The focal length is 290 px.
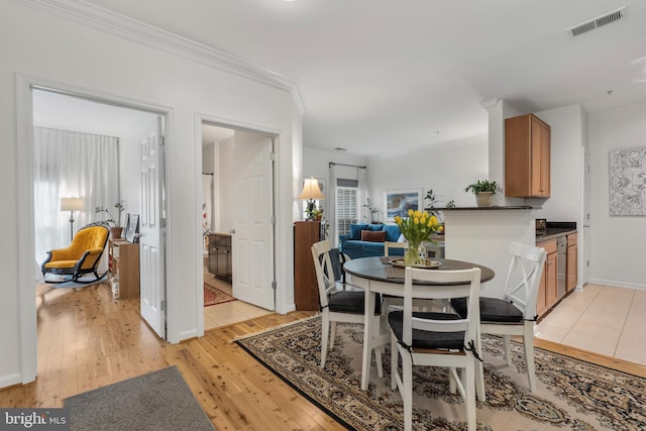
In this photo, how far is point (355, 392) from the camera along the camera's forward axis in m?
1.93

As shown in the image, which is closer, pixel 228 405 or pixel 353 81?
pixel 228 405

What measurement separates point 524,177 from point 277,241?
343 cm

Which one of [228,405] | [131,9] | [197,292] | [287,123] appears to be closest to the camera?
[228,405]

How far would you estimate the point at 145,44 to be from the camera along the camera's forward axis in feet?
8.27

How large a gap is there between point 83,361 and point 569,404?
3.51 metres

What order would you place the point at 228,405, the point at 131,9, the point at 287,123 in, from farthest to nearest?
the point at 287,123, the point at 131,9, the point at 228,405

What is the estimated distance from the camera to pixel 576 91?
3846 mm

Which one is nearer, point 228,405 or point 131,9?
point 228,405

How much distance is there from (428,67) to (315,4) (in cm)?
155

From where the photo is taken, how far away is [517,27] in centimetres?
252

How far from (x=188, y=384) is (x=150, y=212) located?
1.78m

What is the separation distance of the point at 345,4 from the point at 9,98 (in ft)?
8.04

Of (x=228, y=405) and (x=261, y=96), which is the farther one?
(x=261, y=96)

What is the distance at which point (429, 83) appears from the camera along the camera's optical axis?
11.8 feet

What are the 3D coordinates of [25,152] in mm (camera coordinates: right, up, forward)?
(-2094, 441, 2068)

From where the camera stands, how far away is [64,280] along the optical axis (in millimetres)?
5066

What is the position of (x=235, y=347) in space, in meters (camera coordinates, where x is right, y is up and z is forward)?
(-0.78, -1.18, 2.62)

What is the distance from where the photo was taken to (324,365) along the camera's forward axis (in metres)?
2.24

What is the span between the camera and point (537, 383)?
204 cm

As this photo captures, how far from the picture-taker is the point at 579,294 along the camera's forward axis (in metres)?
4.13

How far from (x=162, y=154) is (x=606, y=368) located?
4.06 meters

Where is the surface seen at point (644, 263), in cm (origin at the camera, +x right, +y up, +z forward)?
(466, -70, 425)
